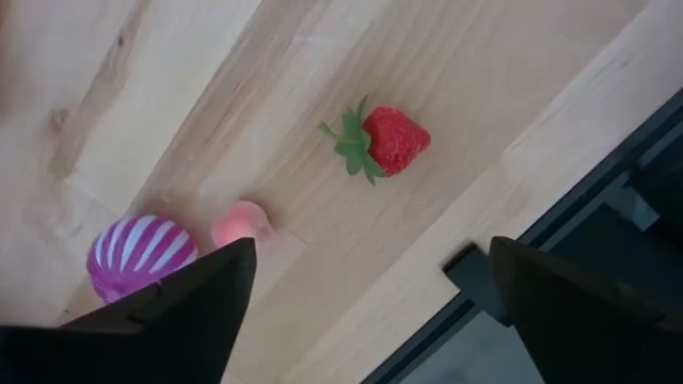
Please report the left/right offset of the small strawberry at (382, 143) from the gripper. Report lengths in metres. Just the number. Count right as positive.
+0.007

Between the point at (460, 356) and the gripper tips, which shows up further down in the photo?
the point at (460, 356)

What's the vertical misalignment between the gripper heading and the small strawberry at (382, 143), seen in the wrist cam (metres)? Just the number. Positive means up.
+0.024

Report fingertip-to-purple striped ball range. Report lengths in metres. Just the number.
0.121

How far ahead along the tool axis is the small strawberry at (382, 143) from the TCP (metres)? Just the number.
0.057

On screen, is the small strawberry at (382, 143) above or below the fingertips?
above

